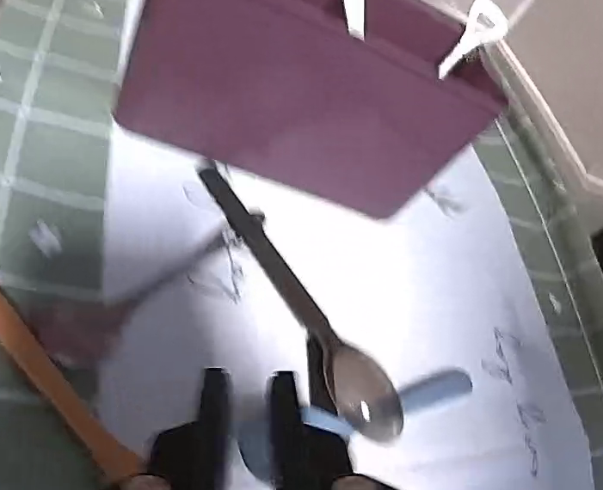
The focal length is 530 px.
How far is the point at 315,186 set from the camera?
296 mm

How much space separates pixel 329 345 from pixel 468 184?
21.6 centimetres

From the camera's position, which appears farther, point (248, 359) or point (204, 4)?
point (248, 359)

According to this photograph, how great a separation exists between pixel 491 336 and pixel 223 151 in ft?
0.645

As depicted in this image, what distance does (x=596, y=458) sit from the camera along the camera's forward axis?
11.77 inches

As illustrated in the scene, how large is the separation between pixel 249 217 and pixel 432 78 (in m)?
0.116

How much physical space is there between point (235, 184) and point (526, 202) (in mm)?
273

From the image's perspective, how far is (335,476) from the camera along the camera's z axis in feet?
0.278

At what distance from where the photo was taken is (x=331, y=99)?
0.807 ft

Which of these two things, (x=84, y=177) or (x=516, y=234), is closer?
(x=84, y=177)

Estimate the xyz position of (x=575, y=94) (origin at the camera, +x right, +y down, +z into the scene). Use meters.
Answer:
(0.254, -0.135, 0.425)

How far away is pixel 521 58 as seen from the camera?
0.487m

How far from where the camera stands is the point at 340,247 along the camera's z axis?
0.293 meters

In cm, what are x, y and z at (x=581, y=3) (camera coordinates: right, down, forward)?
(27.3, -22.7, 41.7)

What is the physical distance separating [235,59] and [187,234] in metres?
0.085

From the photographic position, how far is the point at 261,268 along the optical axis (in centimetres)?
25.8

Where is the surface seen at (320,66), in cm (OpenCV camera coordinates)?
(1.0, -8.1, 23.0)

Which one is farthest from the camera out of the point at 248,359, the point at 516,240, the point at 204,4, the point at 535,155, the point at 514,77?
the point at 514,77

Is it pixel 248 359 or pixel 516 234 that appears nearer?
pixel 248 359

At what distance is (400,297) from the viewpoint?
294 millimetres

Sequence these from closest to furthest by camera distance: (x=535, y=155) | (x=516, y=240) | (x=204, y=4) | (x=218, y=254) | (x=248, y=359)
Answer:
(x=204, y=4)
(x=248, y=359)
(x=218, y=254)
(x=516, y=240)
(x=535, y=155)

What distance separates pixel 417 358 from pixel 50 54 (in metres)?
0.267

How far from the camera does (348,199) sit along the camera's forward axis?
0.305 meters
